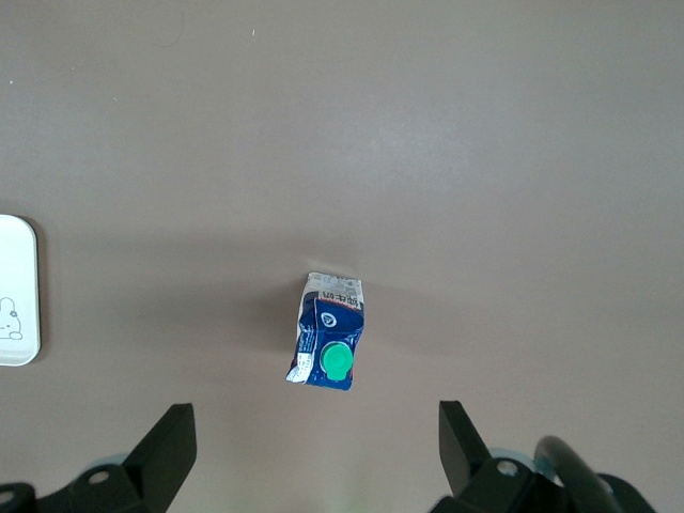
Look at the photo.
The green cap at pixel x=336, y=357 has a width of 3.2 cm.
